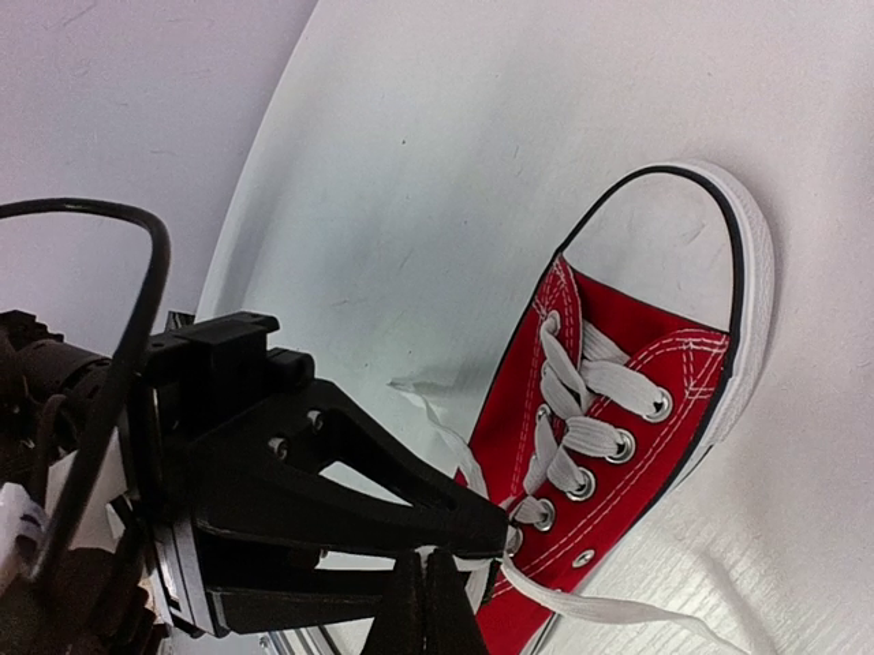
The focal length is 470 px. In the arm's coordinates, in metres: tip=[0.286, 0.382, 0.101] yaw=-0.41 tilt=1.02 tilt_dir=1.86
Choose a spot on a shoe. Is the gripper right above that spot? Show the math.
Shoe: pixel (630, 367)
Going straight down, the gripper lands at: (556, 529)
Offset right in the picture ≈ 0.024 m
Offset up in the picture ≈ 0.047 m
Picture right, in the arm's axes = (cos(yaw), sin(yaw)) = (cos(-0.41), sin(-0.41)) = (0.917, -0.399)
Picture up, in the arm's axes = (-sin(yaw), cos(yaw)) = (0.399, 0.917)
Move = offset right × picture right + offset up × picture up = 0.024 × (0.917, -0.399) + 0.047 × (0.399, 0.917) = (0.041, 0.034) m
New position = tip + move = (0.286, 0.382) + (0.041, 0.034) = (0.327, 0.416) m
Distance to move = √(0.041² + 0.034²) = 0.053 m
Lined up (within 0.02 m)? 0.053 ≥ 0.02, so no
